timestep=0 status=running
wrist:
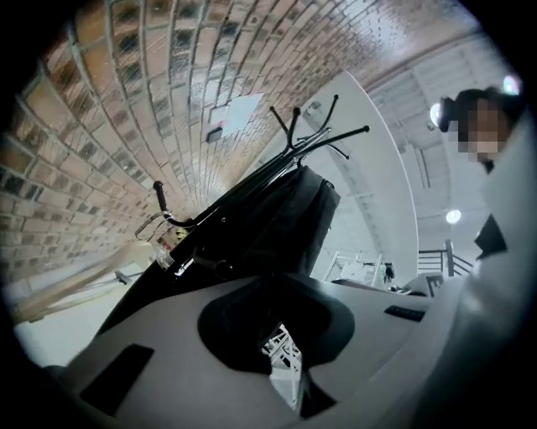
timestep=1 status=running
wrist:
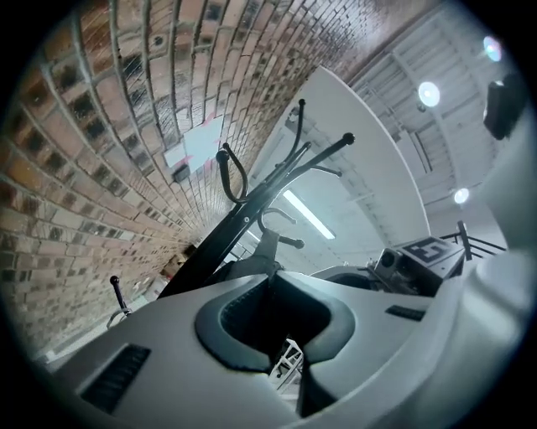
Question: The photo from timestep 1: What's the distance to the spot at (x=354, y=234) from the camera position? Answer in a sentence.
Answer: The picture puts the spot at (x=354, y=234) at a depth of 2182 mm.

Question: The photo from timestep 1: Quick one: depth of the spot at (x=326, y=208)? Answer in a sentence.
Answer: Measured from the camera, the spot at (x=326, y=208) is 2138 mm away.

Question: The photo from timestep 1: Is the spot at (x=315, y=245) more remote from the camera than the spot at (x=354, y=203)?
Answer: yes

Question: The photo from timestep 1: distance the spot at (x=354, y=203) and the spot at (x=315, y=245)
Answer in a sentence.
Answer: The distance from the spot at (x=354, y=203) to the spot at (x=315, y=245) is 1935 mm.

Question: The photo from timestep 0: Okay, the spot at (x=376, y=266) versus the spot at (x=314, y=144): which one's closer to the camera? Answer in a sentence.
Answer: The spot at (x=376, y=266) and the spot at (x=314, y=144) differ in depth, and the closer of them is the spot at (x=314, y=144).

